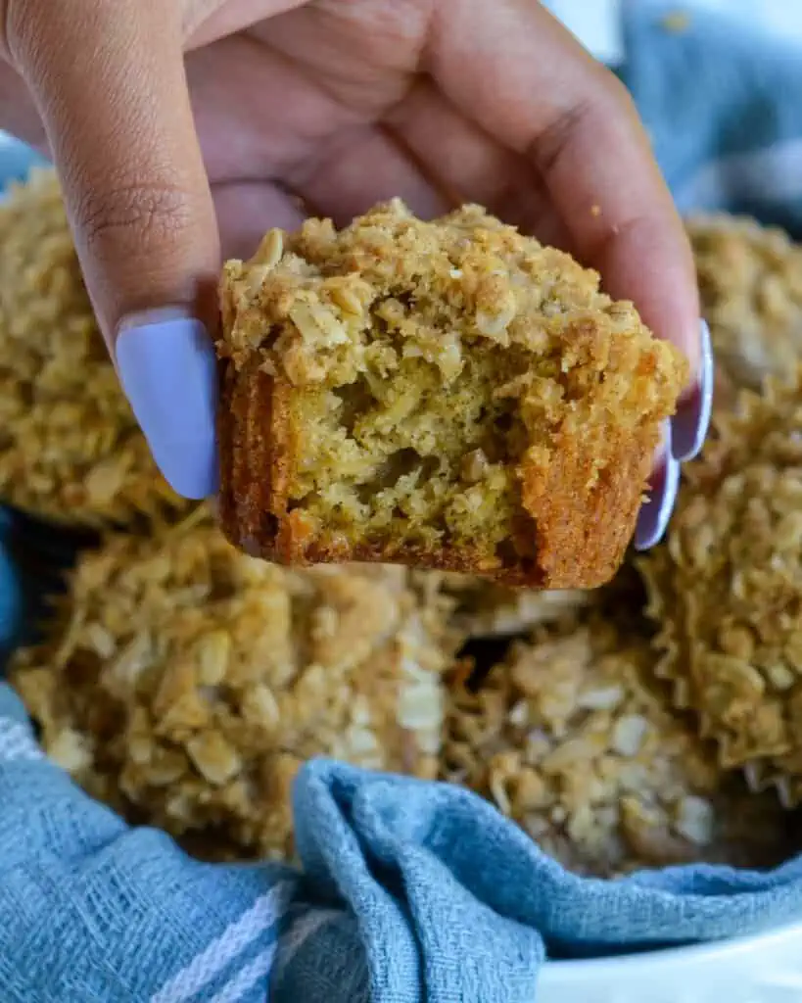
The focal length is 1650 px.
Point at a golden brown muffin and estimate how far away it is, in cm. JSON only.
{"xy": [434, 402], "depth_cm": 24.7}
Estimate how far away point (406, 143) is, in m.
0.356
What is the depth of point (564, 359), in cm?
24.0
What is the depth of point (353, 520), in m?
0.250
